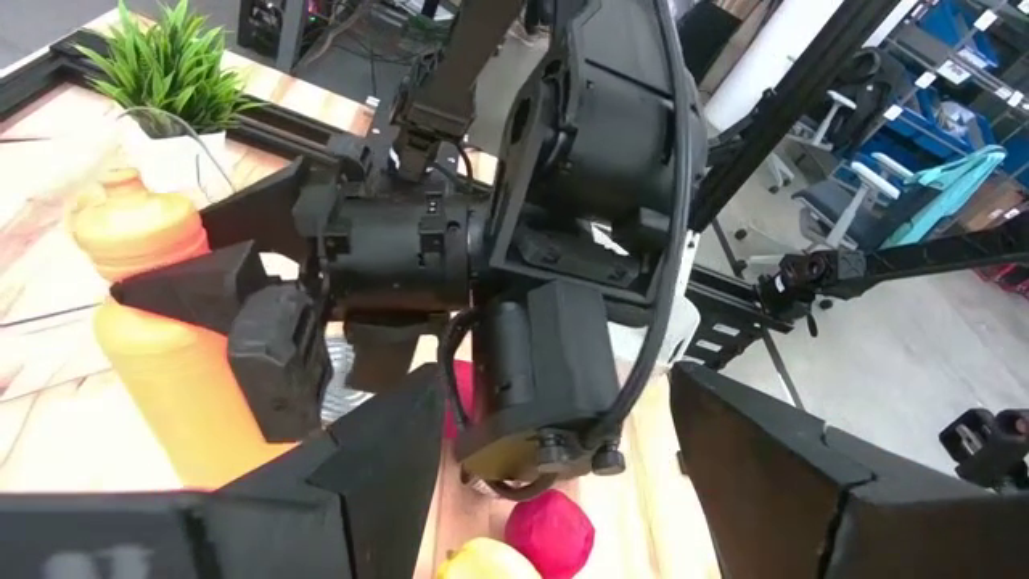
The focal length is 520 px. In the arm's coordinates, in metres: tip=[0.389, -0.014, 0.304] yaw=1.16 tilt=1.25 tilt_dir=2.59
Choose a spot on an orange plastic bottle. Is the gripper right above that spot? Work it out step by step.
Orange plastic bottle: at (137, 230)
Going straight down, the gripper lands: below the image
Gap right in the image ≈ -0.125 m
Gap up in the image ≈ 0.077 m
Image right, in the arm's axes = (cos(yaw), sin(yaw)) = (cos(1.16), sin(1.16)) = (0.399, 0.917)
Image up, in the arm's axes = (-sin(yaw), cos(yaw)) = (-0.917, 0.399)
Move = gap right × image right + gap up × image up = -0.125 × (0.399, 0.917) + 0.077 × (-0.917, 0.399) = (-0.120, -0.084) m
New position = tip + move = (0.389, -0.014) + (-0.120, -0.084) = (0.269, -0.098) m
Length of the move = √((-0.120)² + (-0.084)²) = 0.146 m
Lined up (within 0.02 m)? 0.146 ≥ 0.02, so no
